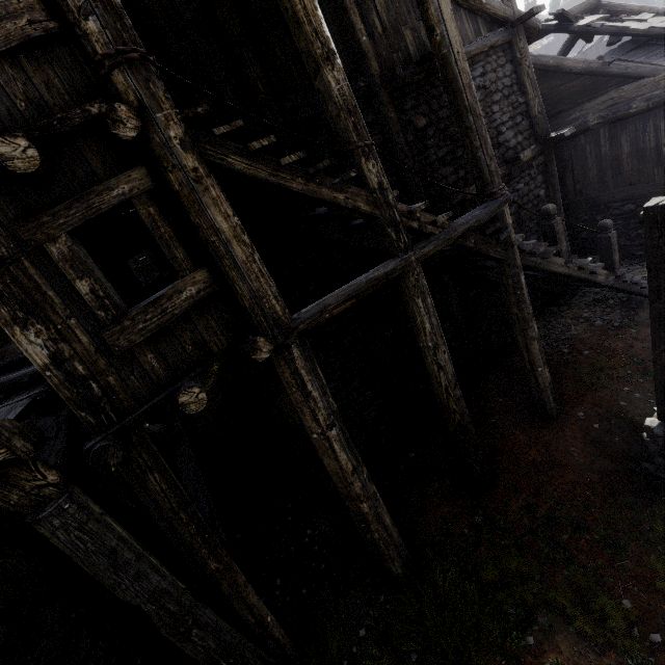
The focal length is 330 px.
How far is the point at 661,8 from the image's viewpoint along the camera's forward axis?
1144 centimetres

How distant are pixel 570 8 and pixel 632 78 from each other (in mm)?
5147

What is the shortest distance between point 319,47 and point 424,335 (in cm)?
424

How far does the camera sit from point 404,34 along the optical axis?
716 cm

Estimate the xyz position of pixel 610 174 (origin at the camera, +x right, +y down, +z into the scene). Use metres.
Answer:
(9.09, -5.18, 10.88)

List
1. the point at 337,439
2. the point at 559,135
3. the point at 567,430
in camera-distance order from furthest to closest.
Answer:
the point at 559,135 > the point at 567,430 > the point at 337,439

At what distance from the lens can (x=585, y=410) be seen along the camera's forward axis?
7.52 metres

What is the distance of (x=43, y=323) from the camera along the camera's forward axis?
3.39m

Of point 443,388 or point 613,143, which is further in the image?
point 613,143

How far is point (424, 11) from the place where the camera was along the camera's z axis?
5.00 m

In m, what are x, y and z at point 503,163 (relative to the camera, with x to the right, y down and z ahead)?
(4.55, -4.49, 8.84)

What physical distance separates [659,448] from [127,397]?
7.95 m

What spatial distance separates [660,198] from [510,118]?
6301mm

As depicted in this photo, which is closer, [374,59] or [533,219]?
[374,59]

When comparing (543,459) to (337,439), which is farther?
(543,459)

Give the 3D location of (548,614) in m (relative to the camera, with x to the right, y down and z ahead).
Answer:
(3.10, 4.06, 4.79)

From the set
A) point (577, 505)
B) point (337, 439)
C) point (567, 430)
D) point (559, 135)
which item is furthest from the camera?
point (559, 135)

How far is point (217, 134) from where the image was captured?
12.3 feet

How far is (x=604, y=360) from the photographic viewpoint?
8289mm

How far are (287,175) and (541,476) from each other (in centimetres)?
720

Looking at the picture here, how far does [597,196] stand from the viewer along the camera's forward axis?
1152 cm

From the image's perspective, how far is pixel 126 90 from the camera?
3371 millimetres

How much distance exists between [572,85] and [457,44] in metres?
8.98
